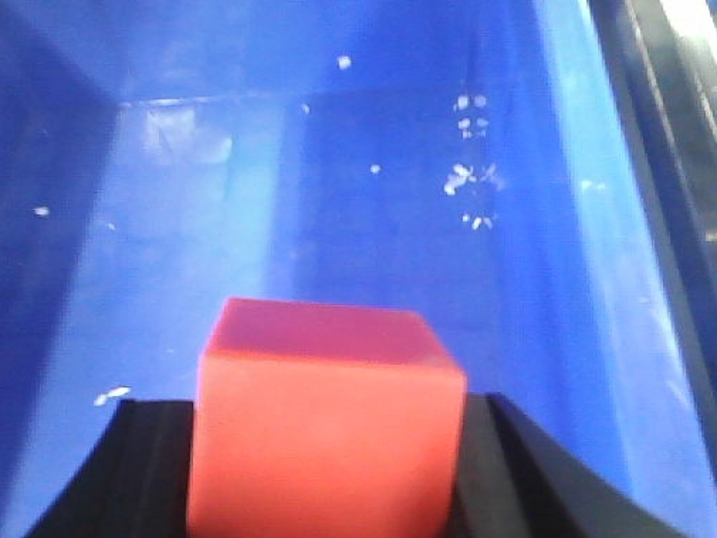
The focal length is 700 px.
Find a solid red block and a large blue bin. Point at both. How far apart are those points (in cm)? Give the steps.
Solid red block: pixel (330, 406), depth: about 9.1 cm
Large blue bin: pixel (118, 135), depth: about 48.9 cm
Offset in the image plane: about 16.8 cm
Depth offset = 48.9 - 9.1 = 39.8 cm
Total distance = sqrt(offset in the image plane^2 + depth offset^2) = sqrt(16.8^2 + 39.8^2) = 43.2 cm
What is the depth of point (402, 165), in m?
0.445
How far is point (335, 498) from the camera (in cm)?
9.5
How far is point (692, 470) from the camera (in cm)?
16.0
